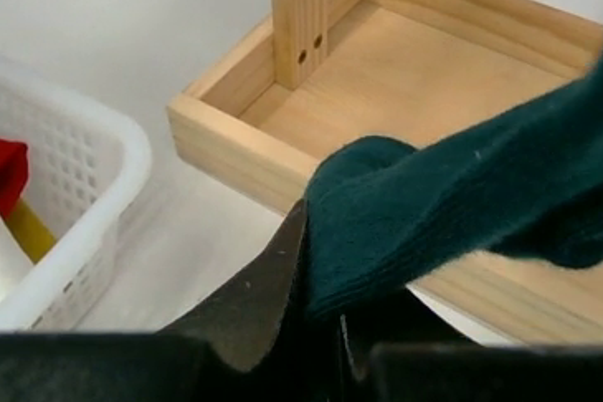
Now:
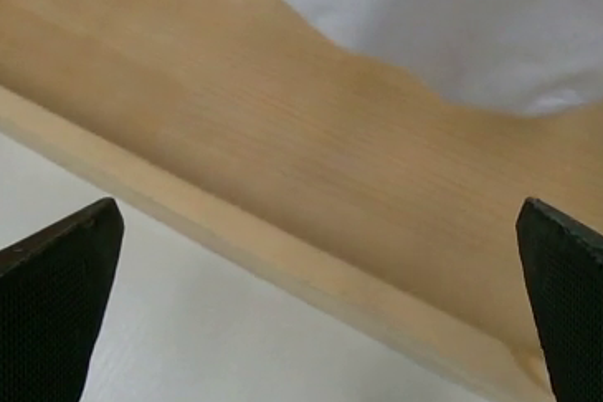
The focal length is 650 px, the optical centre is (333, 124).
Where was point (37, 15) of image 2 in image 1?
[336, 128]
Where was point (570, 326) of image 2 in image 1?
on the gripper
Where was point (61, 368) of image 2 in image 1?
on the gripper
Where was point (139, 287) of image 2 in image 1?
out of view
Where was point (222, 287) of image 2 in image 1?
out of view
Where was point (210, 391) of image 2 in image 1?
out of view
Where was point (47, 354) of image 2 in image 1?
on the gripper
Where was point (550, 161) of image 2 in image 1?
out of view
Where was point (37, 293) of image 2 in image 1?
on the gripper
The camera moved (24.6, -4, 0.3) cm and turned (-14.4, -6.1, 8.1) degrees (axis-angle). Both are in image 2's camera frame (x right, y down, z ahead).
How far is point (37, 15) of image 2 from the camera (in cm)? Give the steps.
Match in image 1: (336, 128)
Lens distortion: small
Without the rotation = (336, 128) rotated by (14.4, 6.1, -8.1) degrees = (395, -44)
Shift in x = 395 − 37 = 358 px
Pixels from centre = 395 − 333 = 62 px
Depth = (focal length × move right − pixels from centre × move ahead) ÷ shift = (650 × 24.6 − 62 × 0.3) ÷ 358 = (15990 − 18.6) ÷ 358 = 15971.4 ÷ 358 = 44.6 cm
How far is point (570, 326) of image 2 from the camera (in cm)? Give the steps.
Match in image 1: it moves with the camera, so can't triangulate
Estimated depth ≈ 12.1 cm
